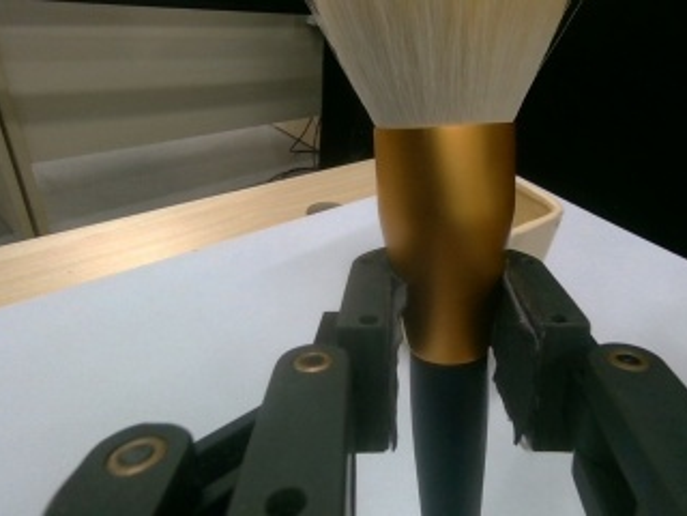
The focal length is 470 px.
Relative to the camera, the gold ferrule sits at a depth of 7.2 cm.
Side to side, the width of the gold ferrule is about 2.0 cm.
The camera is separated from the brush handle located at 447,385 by 8.8 cm.
